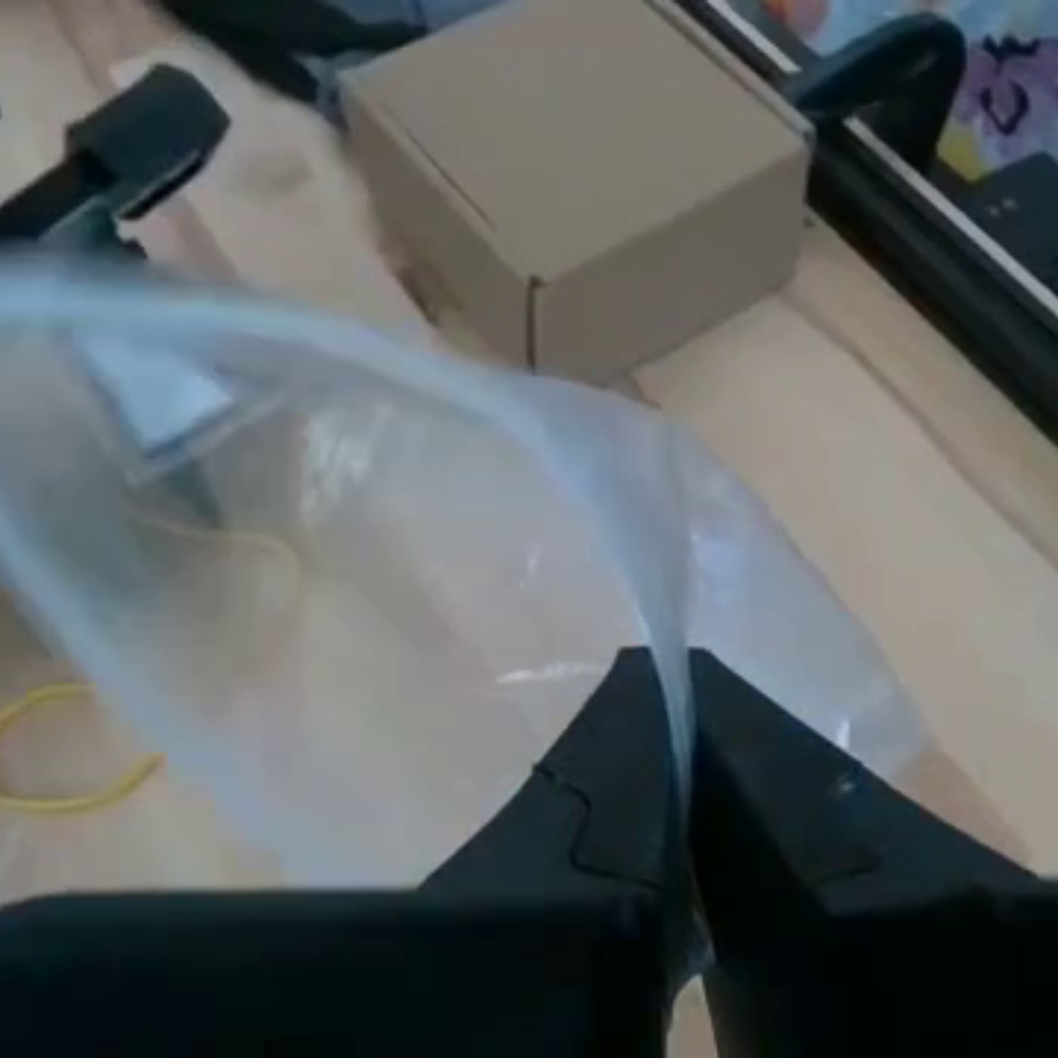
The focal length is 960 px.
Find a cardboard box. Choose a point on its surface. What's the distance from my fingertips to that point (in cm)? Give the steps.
Where the fingertips would meet: at (675, 689), depth ≈ 10.9 cm
Cardboard box: at (580, 157), depth ≈ 27.6 cm
Ahead = object depth − fingertip depth = 27.6 − 10.9 = 16.7 cm
Right of the fingertips ≈ -1.1 cm
Down from the fingertips ≈ -12.6 cm
Total distance = √(ahead² + right² + down²) = √(16.7² + (-1.1)² + (-12.6)²) = 20.9 cm
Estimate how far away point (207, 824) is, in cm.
23.7
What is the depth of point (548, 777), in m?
0.073
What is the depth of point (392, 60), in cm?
29.3
